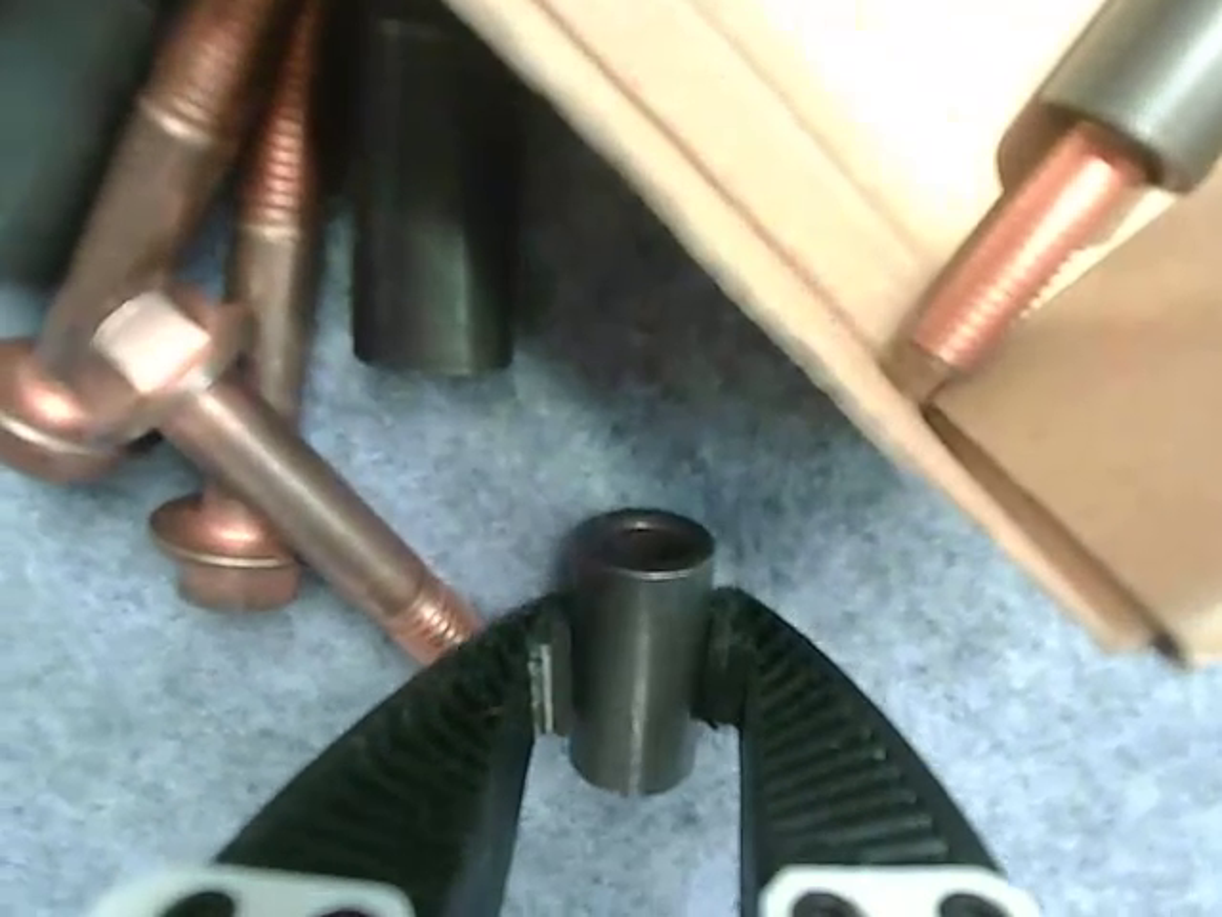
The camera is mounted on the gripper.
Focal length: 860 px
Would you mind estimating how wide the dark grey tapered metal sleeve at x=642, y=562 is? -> 16 mm
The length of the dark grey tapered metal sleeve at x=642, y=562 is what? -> 36 mm
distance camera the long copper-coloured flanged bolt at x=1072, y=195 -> 87 mm
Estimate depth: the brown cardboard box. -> 96 mm
